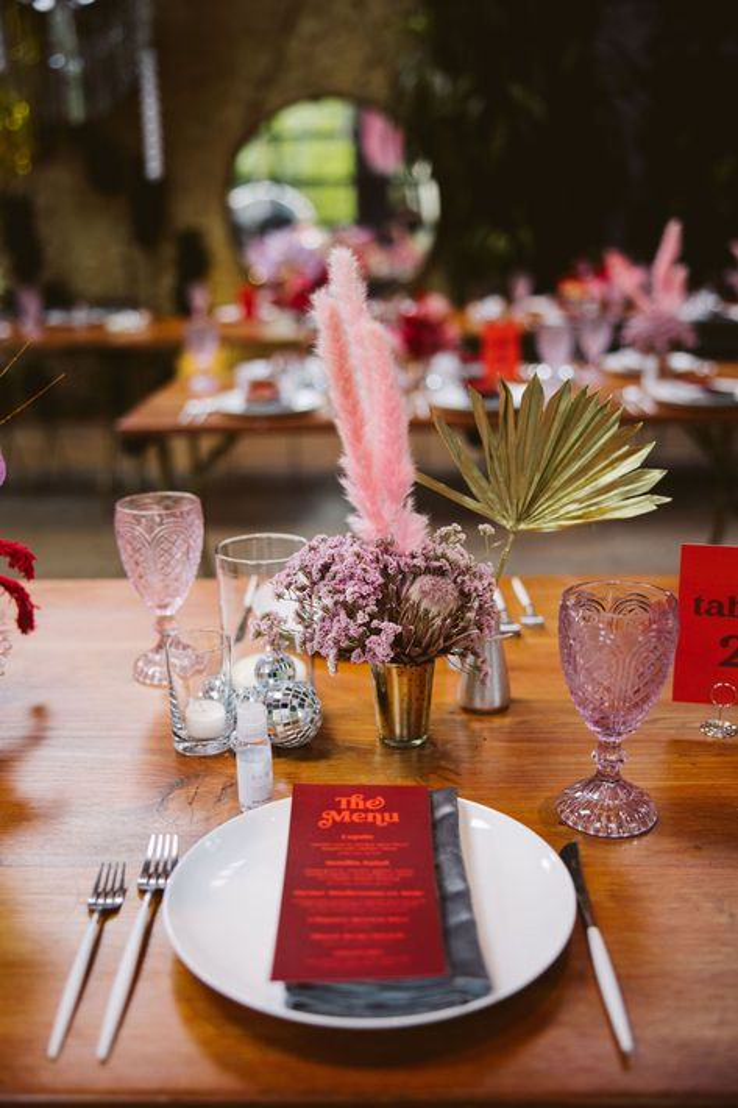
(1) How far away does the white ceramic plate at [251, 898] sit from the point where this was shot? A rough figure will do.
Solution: approximately 104cm
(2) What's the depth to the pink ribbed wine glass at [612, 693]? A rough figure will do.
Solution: approximately 113cm
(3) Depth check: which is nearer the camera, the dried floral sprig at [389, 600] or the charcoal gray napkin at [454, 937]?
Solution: the charcoal gray napkin
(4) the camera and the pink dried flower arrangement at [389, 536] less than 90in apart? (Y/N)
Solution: Y
